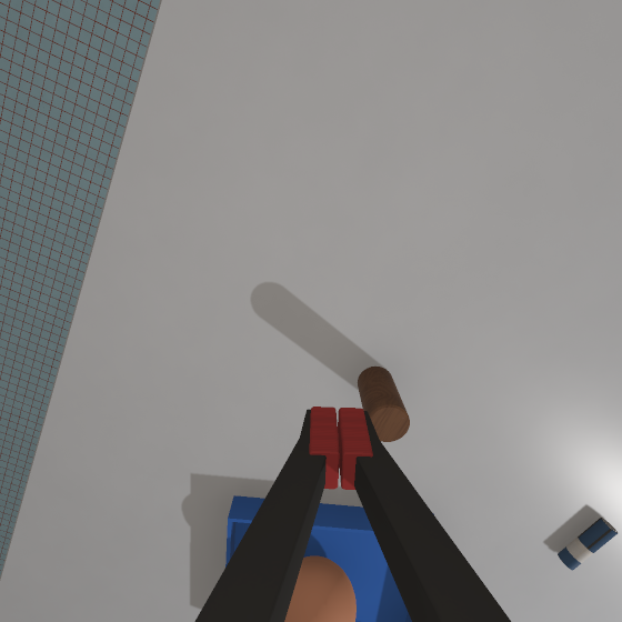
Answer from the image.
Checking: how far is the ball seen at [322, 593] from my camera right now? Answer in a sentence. The photo places the ball seen at [322, 593] at a depth of 0.284 metres.
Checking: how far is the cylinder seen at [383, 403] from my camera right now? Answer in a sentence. The photo places the cylinder seen at [383, 403] at a depth of 0.231 metres.
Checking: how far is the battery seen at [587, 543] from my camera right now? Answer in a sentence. The photo places the battery seen at [587, 543] at a depth of 0.315 metres.
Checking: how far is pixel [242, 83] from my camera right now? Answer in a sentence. The photo places pixel [242, 83] at a depth of 0.228 metres.
